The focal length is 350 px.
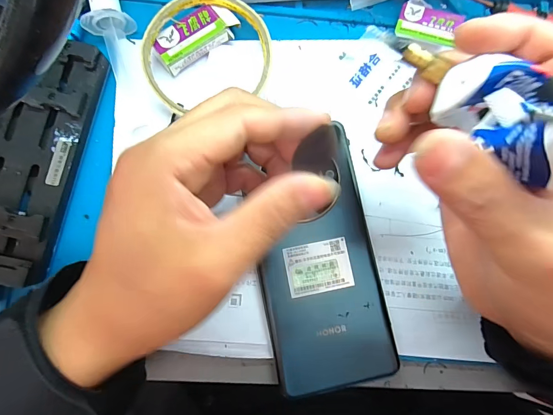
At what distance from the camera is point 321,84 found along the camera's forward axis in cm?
23.9

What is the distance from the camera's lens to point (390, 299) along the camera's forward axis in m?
0.235

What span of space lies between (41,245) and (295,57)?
0.665ft

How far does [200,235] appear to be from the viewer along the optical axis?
13.4cm

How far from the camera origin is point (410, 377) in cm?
23.8

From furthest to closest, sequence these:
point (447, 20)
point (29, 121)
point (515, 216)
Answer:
point (447, 20) → point (29, 121) → point (515, 216)

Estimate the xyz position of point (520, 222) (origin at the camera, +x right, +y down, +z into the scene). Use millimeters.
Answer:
(82, 5, 120)

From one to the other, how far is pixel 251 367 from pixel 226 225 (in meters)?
0.133

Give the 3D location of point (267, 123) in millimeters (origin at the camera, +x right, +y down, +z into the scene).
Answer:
(-4, -36, 146)

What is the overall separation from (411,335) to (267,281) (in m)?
0.100

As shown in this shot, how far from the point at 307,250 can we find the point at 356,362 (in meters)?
0.073

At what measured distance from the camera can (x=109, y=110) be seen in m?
0.224

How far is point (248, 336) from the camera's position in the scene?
226 millimetres

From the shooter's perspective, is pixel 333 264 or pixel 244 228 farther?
pixel 333 264

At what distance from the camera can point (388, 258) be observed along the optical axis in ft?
0.777

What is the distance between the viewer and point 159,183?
13.0cm

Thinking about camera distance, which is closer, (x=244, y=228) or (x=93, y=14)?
(x=244, y=228)

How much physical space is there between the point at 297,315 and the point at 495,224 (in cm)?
13.1

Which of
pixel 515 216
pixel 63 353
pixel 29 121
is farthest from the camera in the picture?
pixel 29 121

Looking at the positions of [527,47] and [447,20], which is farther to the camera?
[447,20]

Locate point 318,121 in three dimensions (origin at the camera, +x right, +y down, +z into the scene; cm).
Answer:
(1.8, -3.8, 15.2)

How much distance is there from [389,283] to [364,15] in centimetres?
18.7

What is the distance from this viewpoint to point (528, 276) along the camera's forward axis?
127 millimetres
